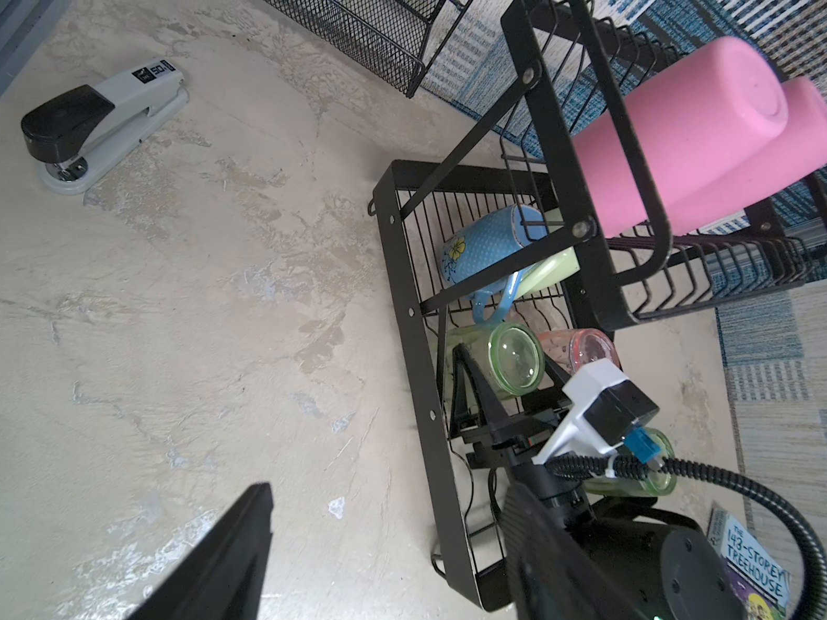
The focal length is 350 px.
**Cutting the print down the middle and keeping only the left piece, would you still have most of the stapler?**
Yes.

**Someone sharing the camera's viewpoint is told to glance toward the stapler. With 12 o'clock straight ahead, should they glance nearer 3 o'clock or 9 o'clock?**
9 o'clock.

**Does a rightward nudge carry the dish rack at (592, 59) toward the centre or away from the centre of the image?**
Away from the centre.

